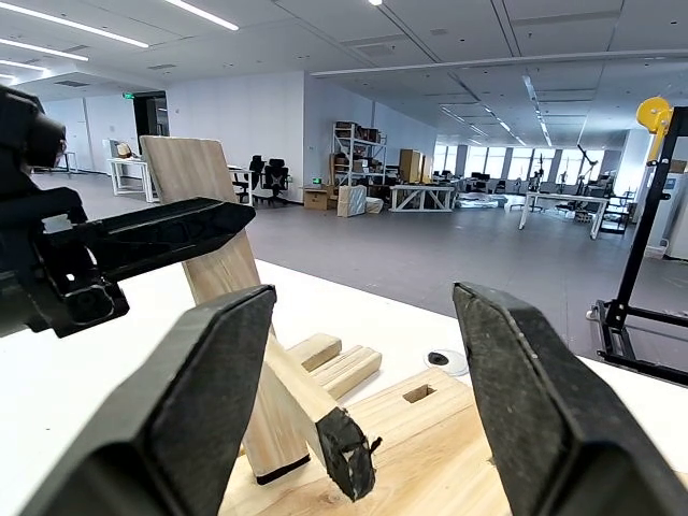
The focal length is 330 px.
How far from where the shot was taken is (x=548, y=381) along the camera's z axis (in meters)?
0.057

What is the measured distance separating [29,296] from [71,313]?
17 millimetres

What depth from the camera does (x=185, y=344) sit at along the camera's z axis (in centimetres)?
6.3

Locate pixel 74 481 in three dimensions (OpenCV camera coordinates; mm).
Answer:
(-38, 28, 43)

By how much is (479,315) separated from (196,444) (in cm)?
6.7

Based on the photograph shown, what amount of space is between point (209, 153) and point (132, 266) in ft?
0.249

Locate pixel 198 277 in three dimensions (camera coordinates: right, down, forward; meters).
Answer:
(-0.085, 0.002, 0.174)

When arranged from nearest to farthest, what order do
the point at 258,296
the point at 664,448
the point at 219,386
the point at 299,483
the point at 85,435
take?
the point at 85,435
the point at 219,386
the point at 258,296
the point at 299,483
the point at 664,448

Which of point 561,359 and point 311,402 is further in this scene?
point 311,402

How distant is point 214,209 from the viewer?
0.555 ft

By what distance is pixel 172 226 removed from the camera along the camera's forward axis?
6.27 inches

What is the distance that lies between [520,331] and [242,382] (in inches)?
2.51

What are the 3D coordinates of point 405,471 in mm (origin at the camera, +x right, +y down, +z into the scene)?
(33, 134, 223)

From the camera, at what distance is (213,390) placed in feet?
0.215

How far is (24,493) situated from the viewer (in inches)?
8.57

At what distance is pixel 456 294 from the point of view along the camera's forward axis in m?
0.098

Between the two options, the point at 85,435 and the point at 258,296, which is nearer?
the point at 85,435

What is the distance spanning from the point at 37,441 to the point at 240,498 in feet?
0.644

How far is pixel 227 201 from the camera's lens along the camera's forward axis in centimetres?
18.9

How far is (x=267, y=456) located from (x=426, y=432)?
121mm

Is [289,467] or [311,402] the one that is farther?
[289,467]

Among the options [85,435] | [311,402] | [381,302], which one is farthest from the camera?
[381,302]

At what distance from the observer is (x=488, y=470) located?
22.8cm
